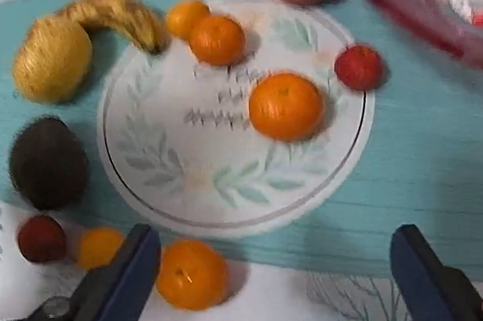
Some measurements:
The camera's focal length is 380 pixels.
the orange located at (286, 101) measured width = 1.8 inches
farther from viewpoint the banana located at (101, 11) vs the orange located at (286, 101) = the banana
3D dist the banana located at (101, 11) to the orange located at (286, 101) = 7.5 inches
